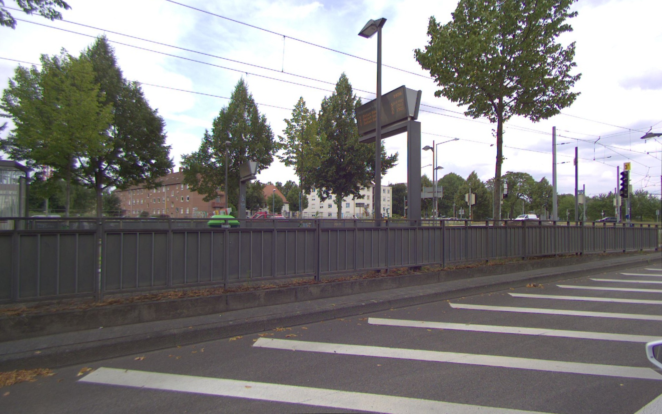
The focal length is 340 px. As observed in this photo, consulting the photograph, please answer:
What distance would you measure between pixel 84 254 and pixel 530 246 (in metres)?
9.03

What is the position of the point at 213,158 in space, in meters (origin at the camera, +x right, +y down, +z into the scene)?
(-9.86, -4.00, 27.83)

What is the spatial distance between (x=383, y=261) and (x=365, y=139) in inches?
123

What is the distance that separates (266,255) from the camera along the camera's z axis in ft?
16.1

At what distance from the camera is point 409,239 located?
21.1 ft

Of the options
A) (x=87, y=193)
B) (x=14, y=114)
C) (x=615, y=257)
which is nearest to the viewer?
(x=615, y=257)

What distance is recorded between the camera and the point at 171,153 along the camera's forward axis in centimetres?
2407

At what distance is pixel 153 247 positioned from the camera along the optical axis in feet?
13.8

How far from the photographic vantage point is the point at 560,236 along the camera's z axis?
365 inches

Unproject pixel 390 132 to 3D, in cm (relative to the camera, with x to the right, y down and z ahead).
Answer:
(123, -158, 729)

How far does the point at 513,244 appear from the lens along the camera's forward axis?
8.13m

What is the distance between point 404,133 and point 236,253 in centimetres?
388

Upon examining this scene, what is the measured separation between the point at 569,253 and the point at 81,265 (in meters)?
10.8

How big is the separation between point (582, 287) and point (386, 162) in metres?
28.9

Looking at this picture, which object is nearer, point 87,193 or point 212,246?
point 212,246

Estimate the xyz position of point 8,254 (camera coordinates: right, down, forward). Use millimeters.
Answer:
(-3325, 438, 3478)

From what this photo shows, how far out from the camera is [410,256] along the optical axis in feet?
21.0

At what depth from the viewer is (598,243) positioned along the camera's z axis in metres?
10.4

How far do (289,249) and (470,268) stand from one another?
4.08 m

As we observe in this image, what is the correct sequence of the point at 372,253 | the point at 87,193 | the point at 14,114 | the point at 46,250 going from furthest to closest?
the point at 87,193 > the point at 14,114 > the point at 372,253 > the point at 46,250

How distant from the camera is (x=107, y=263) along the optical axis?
3.94 m

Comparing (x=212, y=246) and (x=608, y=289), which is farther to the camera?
(x=608, y=289)

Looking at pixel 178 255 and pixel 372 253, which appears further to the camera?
pixel 372 253
